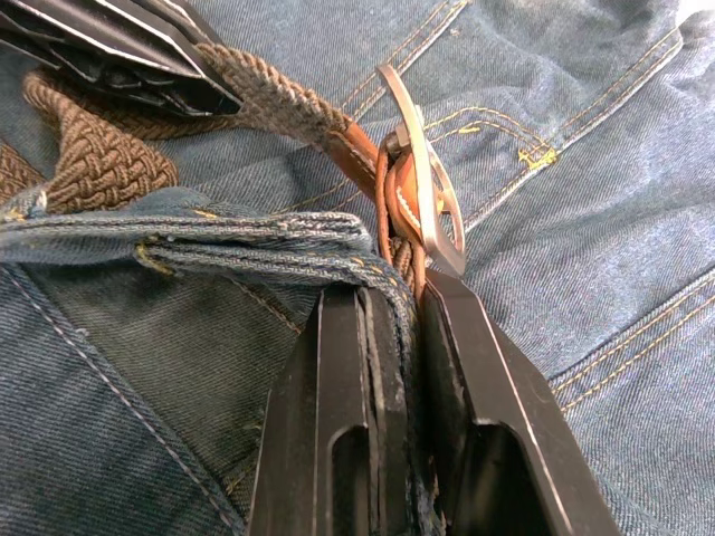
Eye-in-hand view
Say how far the spot at pixel (x=584, y=144) is from the narrow denim strip located at (x=257, y=251). Give it in inches.
Around 6.7 inches
Between the spot at pixel (x=697, y=216) and the narrow denim strip located at (x=257, y=251), which is nearer the lens?
The narrow denim strip located at (x=257, y=251)
depth check: the spot at pixel (x=434, y=431) vs the spot at pixel (x=584, y=144), which is farther
The spot at pixel (x=584, y=144)
Depth estimate for the spot at pixel (x=447, y=457), please. Give it in inches.
Around 2.5 inches
Could you check if the spot at pixel (x=73, y=172) is closer to the camera than 2.9 inches? Write 1 for yes and 0 for no.
0
What is the distance between the camera and the spot at pixel (x=560, y=174) in inches?
Around 7.2 inches
need distance the spot at pixel (x=73, y=172) to the spot at pixel (x=560, y=174)
Give it in inches.
Around 6.8 inches
What distance is the spot at pixel (x=393, y=201) from the camera at in inches?
Around 3.6 inches
